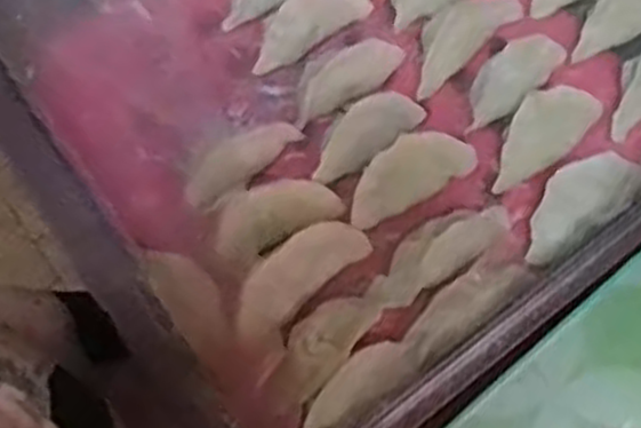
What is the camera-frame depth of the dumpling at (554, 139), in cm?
46.8
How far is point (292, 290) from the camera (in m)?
0.422
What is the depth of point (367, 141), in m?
0.463
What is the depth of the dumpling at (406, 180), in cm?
46.2
